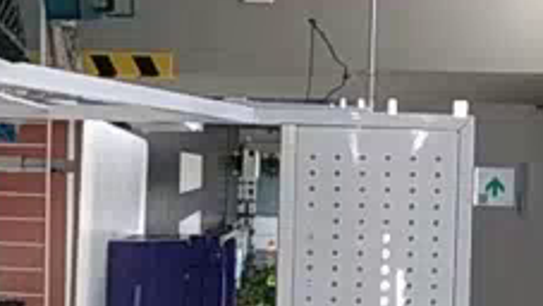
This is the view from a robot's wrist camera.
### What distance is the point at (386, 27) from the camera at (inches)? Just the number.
87.7

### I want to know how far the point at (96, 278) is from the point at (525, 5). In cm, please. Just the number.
196.0

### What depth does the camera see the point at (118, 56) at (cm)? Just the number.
227.0

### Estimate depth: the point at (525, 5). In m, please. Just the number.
2.212

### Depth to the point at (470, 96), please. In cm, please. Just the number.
275.1

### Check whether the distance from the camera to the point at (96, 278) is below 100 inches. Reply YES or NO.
YES

